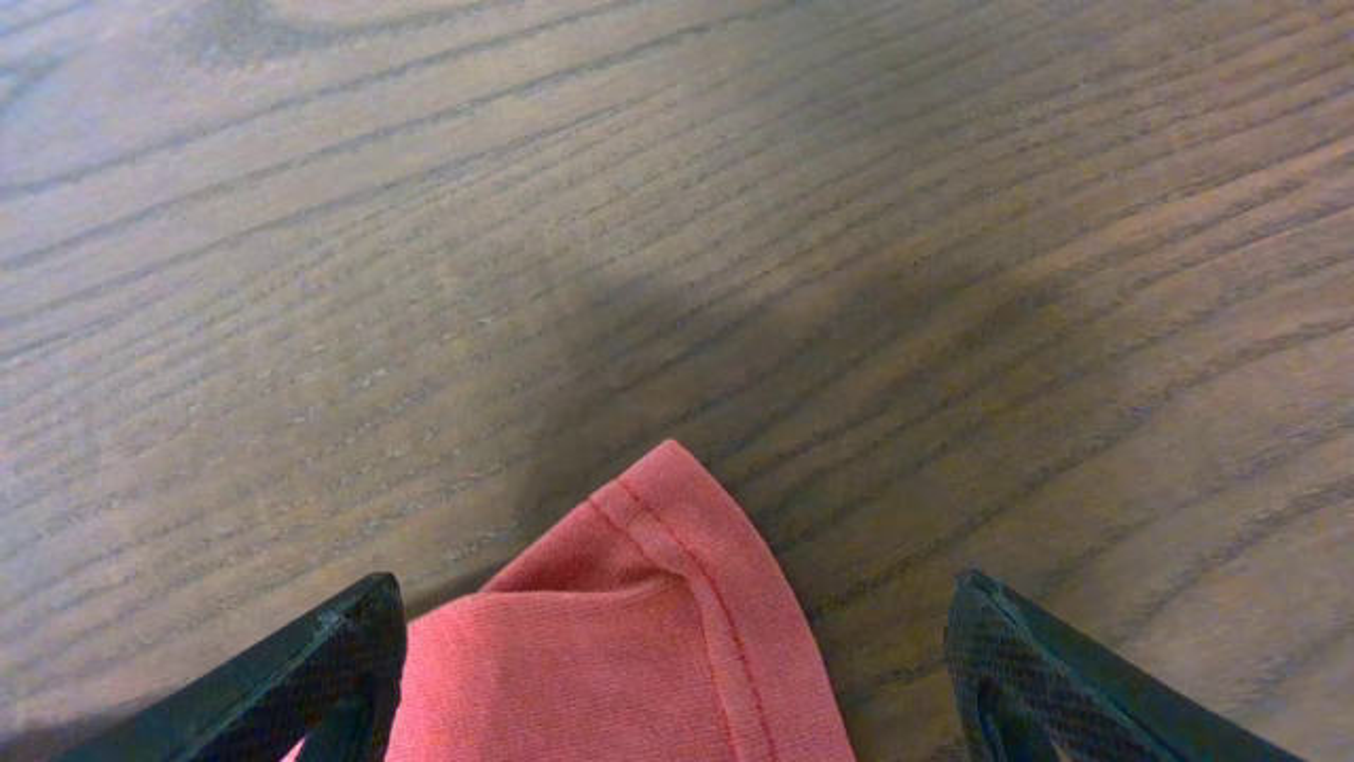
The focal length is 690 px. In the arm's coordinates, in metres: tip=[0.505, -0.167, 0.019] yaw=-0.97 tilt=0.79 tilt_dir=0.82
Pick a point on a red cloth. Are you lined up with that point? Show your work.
Red cloth: at (627, 652)
Where the gripper would land if lowered vertically: (699, 628)
Gap right in the picture ~ -0.012 m
Gap up in the picture ~ -0.004 m
Picture right, in the arm's axes = (cos(yaw), sin(yaw)) = (cos(-0.97), sin(-0.97)) = (0.565, -0.825)
Picture up, in the arm's axes = (-sin(yaw), cos(yaw)) = (0.825, 0.565)
Move = gap right * picture right + gap up * picture up = -0.012 * (0.565, -0.825) + (-0.004) * (0.825, 0.565) = (-0.010, 0.008) m
Target = tip + move = (0.505, -0.167) + (-0.010, 0.008) = (0.495, -0.159) m
Length of the move = sqrt((-0.010)**2 + 0.008**2) = 0.013 m
Lined up (within 0.02 m)? 0.013 < 0.02, so yes
